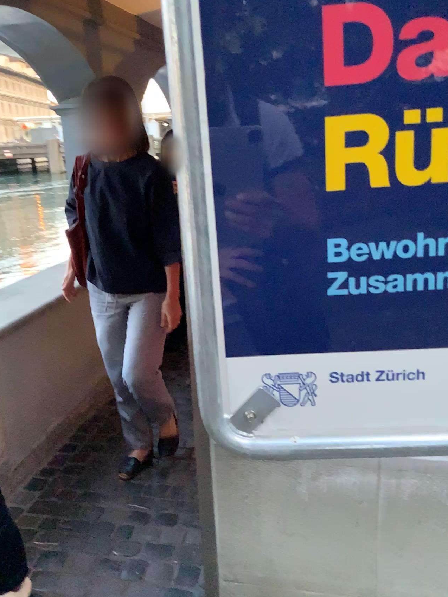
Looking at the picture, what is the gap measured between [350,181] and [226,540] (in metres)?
1.09

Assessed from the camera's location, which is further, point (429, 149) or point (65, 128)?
point (65, 128)

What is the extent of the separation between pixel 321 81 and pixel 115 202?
167 cm

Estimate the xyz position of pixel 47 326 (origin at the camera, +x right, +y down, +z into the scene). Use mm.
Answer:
(-805, 129, 2564)

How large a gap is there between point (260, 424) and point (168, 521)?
167 cm

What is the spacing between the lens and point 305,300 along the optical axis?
0.59m

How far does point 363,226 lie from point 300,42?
185mm

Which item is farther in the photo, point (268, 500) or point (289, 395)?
point (268, 500)

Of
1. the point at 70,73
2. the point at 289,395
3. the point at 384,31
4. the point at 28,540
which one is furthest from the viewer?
the point at 70,73

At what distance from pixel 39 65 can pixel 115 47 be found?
1.53 feet

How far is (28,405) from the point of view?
2437mm

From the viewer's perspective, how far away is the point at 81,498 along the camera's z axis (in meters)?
2.30

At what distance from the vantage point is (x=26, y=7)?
2.44 meters

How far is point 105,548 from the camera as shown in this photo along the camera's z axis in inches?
78.9

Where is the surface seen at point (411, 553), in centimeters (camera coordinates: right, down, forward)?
(42, 57, 127)

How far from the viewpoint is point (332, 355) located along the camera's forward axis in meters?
0.61

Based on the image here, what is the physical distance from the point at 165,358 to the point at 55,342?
649 mm

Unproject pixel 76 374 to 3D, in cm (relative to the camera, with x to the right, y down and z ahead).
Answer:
(-75, 38, 285)

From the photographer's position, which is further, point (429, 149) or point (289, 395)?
point (289, 395)

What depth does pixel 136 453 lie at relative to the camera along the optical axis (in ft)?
7.97

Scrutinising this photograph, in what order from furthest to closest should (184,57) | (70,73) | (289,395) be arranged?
1. (70,73)
2. (289,395)
3. (184,57)

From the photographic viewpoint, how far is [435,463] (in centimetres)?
120

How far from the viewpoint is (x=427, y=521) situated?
1242mm
